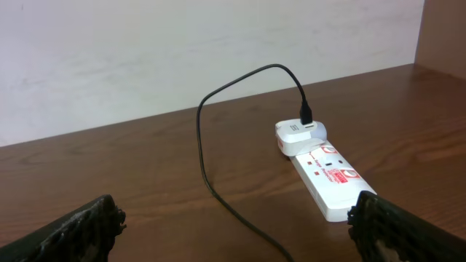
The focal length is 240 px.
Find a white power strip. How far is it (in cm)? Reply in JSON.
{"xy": [336, 184], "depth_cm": 28.4}
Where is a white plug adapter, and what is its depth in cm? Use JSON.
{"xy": [300, 138], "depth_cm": 33.3}
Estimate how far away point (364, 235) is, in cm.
8.2
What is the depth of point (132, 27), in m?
0.506
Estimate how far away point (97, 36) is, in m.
0.506
